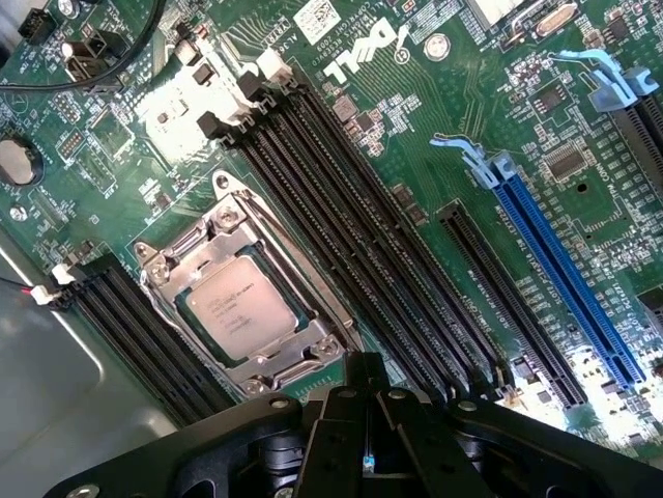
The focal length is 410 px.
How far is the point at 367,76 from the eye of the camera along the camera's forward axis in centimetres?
14.0

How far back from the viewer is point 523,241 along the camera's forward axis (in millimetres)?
147

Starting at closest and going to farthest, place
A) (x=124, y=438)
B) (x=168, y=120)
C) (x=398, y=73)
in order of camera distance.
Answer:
1. (x=398, y=73)
2. (x=168, y=120)
3. (x=124, y=438)

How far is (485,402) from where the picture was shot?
105 mm

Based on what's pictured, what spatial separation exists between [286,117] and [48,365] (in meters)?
0.165

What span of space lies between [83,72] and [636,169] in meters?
0.198

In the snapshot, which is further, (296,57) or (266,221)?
(266,221)

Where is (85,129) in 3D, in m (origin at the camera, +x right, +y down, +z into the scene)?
(-0.107, -0.054, 0.175)

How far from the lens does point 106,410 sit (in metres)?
0.205

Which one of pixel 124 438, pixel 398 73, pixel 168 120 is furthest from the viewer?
pixel 124 438

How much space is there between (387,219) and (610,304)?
3.41 inches

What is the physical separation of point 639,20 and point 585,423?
0.478 feet

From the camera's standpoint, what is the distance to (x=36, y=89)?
0.145 metres

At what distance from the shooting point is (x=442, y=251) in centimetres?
15.5

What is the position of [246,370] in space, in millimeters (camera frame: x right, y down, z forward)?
(-40, 55, 191)

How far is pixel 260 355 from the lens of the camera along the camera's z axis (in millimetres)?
185

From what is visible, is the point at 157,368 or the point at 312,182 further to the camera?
the point at 157,368

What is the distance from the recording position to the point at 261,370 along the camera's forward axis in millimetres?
189

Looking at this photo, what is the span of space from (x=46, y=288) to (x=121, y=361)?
0.057 meters

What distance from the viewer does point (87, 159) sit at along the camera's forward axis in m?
0.180

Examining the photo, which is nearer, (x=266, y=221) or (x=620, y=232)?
(x=620, y=232)

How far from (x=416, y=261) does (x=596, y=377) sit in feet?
0.275

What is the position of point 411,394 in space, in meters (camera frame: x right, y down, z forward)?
(0.022, 0.039, 0.112)
